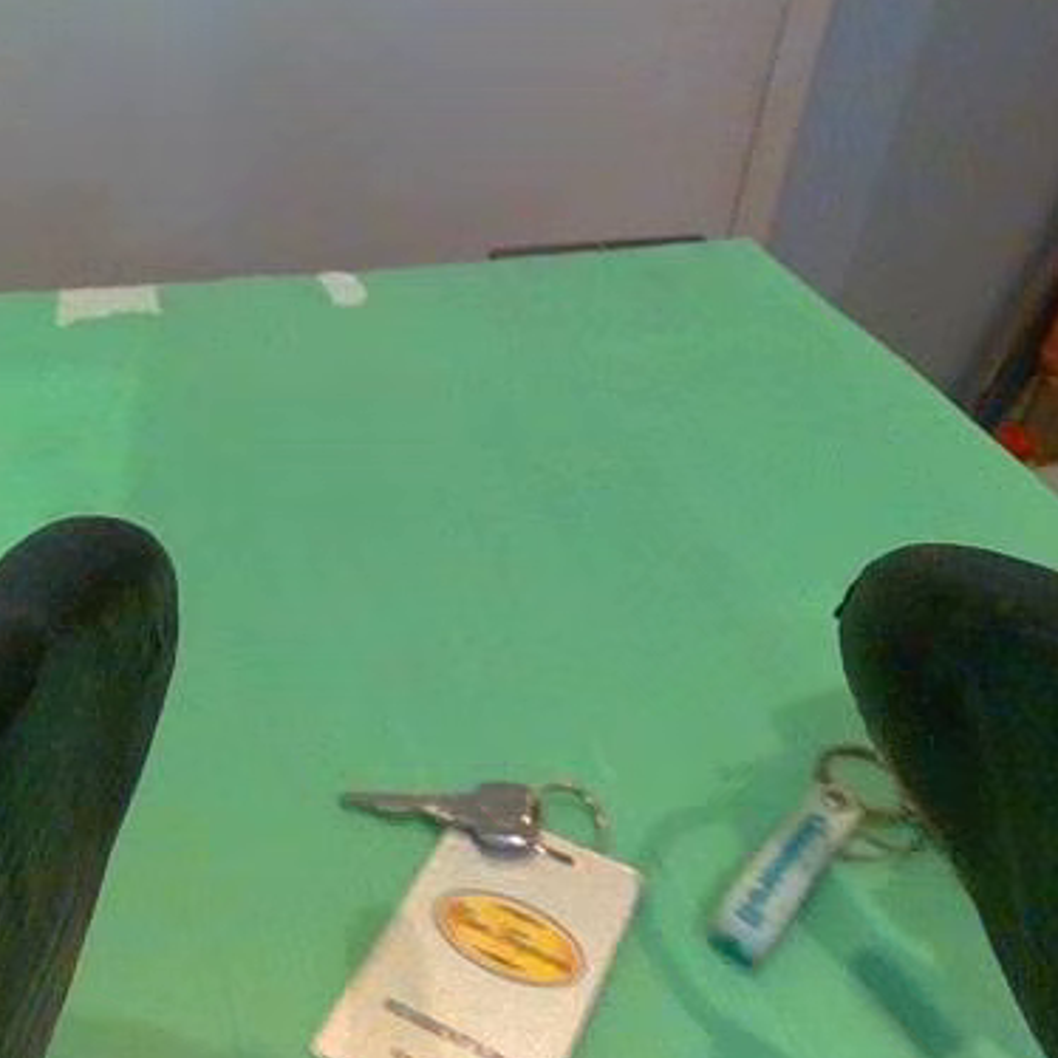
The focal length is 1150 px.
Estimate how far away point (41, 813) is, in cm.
7.2
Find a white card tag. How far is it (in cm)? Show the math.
Location: (465, 1011)
Endpoints: (388, 924), (583, 1022)
Apparent size = sqrt((583 - 388)^2 + (1022 - 924)^2) = 218 px
Actual size ≈ 5.1 cm
Distance from the camera = focal length * actual size / apparent size = 1150 * 5.1 / 218 = 26.9 cm
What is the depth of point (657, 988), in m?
0.273
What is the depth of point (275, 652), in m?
0.353
